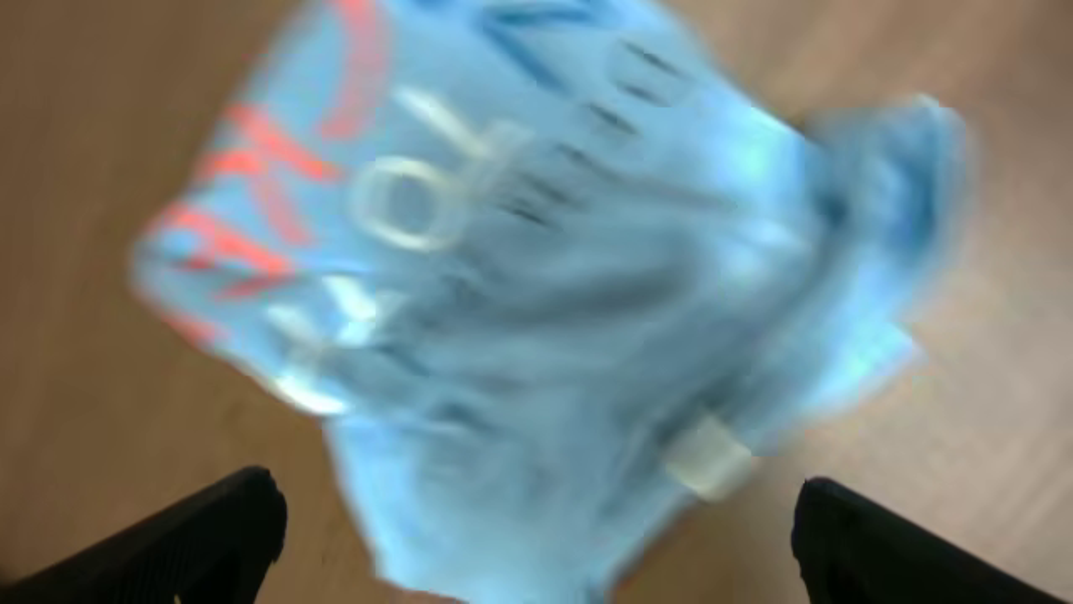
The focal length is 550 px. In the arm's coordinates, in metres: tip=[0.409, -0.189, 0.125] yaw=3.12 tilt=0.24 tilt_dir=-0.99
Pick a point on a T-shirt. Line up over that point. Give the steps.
T-shirt: pixel (554, 287)
Going straight down, the gripper lands at: (578, 314)
Offset right in the image ~ -0.010 m
Offset up in the image ~ 0.010 m
Image right, in the arm's axes = (cos(yaw), sin(yaw)) = (cos(3.12), sin(3.12)) = (-1.000, 0.022)
Image up, in the arm's axes = (-sin(yaw), cos(yaw)) = (-0.022, -1.000)
Move = offset right * image right + offset up * image up = -0.010 * (-1.000, 0.022) + 0.010 * (-0.022, -1.000) = (0.010, -0.010) m
Goal = tip + move = (0.409, -0.189) + (0.010, -0.010) = (0.419, -0.199) m
Distance to move = sqrt(0.010**2 + (-0.010)**2) = 0.014 m
Lined up before moving (within 0.02 m)? 0.014 < 0.02, so yes
